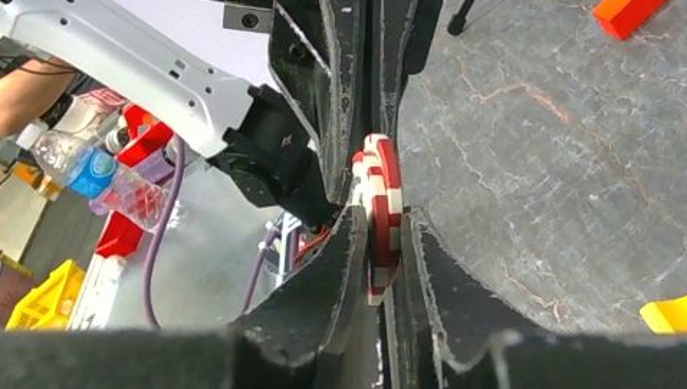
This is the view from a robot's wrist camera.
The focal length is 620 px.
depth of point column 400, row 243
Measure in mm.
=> The camera is 121 mm from point column 400, row 243.
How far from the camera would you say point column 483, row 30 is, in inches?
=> About 24.7 in.
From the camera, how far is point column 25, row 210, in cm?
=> 405.8 cm, roughly.
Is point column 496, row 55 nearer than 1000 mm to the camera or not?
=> Yes
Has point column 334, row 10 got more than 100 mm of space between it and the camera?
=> Yes
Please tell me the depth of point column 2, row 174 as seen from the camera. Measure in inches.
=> 166.7 in.
